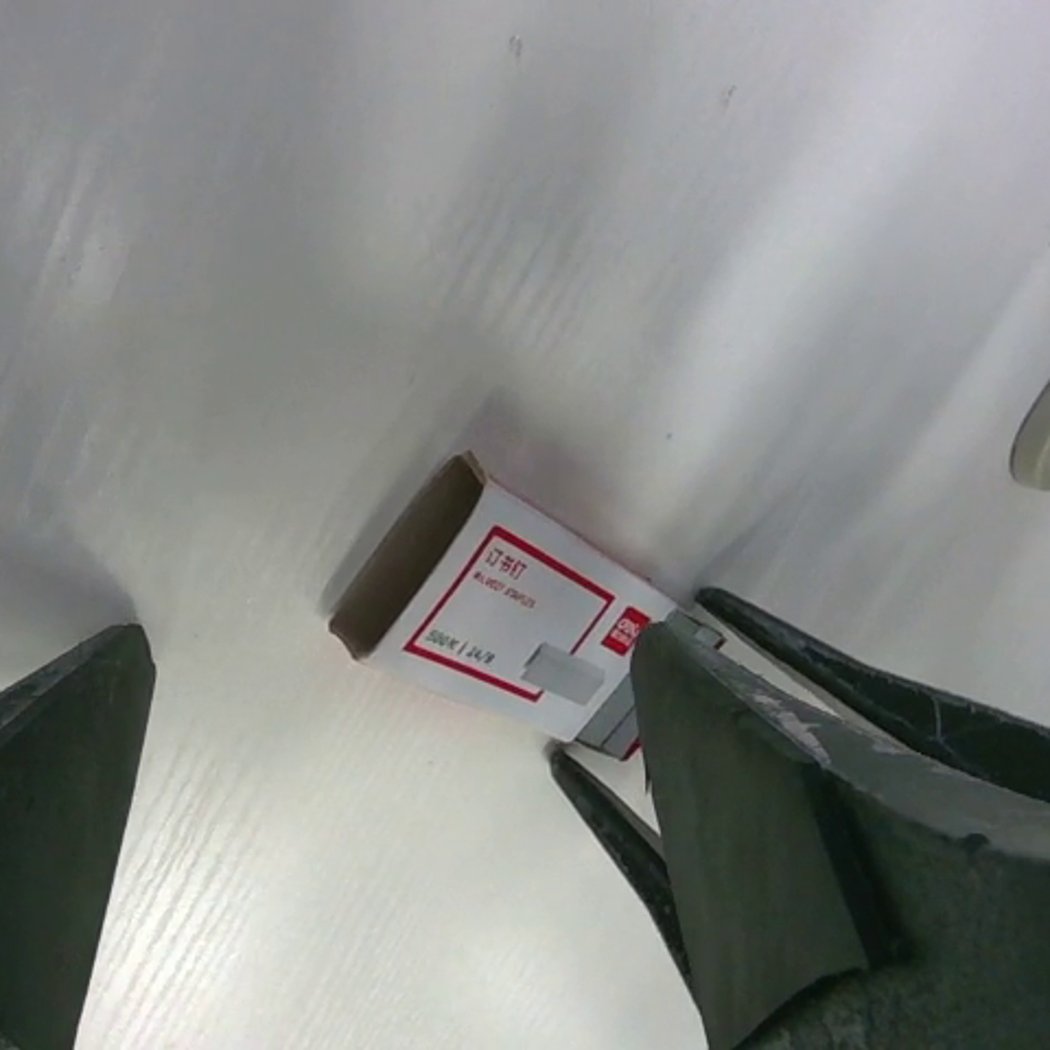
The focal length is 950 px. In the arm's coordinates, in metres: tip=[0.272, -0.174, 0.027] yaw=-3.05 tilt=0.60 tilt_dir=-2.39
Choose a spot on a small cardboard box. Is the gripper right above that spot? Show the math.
Small cardboard box: at (493, 611)
Where the gripper would land: (336, 585)
Error right in the image ~ 0.026 m
Error up in the image ~ -0.008 m
Image right, in the arm's axes = (cos(yaw), sin(yaw)) = (cos(-3.05), sin(-3.05)) = (-0.996, -0.091)
Image up, in the arm's axes = (-sin(yaw), cos(yaw)) = (0.091, -0.996)
Move = error right * image right + error up * image up = 0.026 * (-0.996, -0.091) + (-0.008) * (0.091, -0.996) = (-0.027, 0.006) m
Target = tip + move = (0.272, -0.174) + (-0.027, 0.006) = (0.245, -0.168) m
Distance to move = sqrt((-0.027)**2 + 0.006**2) = 0.028 m
Lined up (within 0.02 m)? 0.028 >= 0.02, so no
